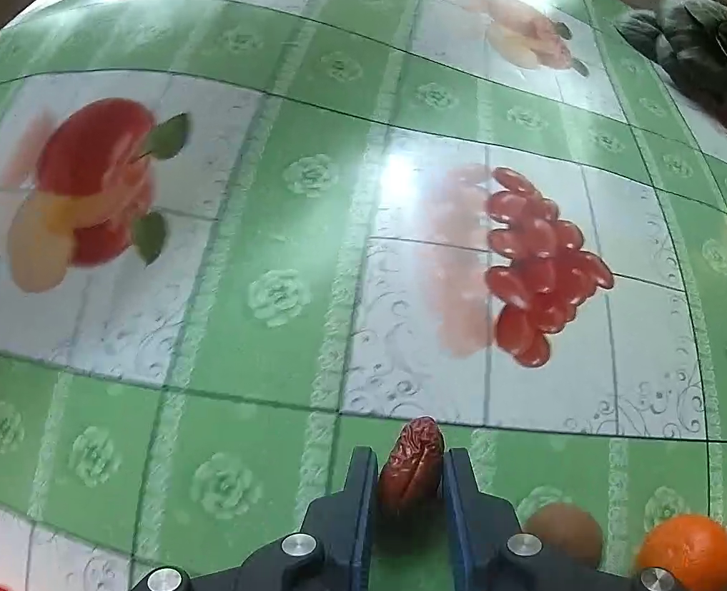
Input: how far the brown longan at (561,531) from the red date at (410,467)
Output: 46 millimetres
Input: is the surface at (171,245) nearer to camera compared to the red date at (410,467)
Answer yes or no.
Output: no
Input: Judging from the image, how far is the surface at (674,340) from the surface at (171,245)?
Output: 209 millimetres
